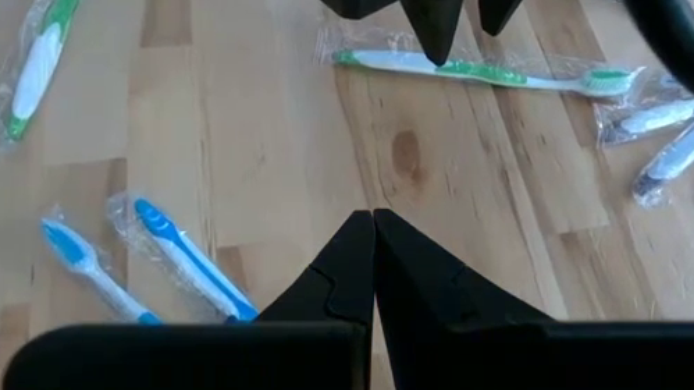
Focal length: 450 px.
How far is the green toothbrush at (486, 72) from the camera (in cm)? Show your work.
Real span ≈ 18.9 cm
Edges: (333, 60), (631, 85)
Span in the image = √((631 − 333)² + (85 − 60)²) = 299 px
Depth = focal length × real span ÷ span in the image = 450 × 18.9 ÷ 299 = 28.4 cm
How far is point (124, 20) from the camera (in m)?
0.274
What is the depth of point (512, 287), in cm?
23.4
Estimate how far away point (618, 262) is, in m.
0.244
